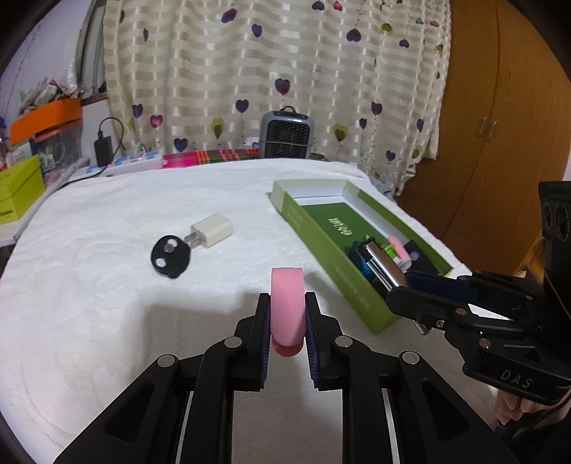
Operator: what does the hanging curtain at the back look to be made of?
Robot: fabric
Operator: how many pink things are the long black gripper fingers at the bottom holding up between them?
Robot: just one
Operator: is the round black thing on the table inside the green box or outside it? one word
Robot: Outside
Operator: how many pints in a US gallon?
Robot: 8 pints
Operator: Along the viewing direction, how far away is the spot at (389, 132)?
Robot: I'd say 824 millimeters.
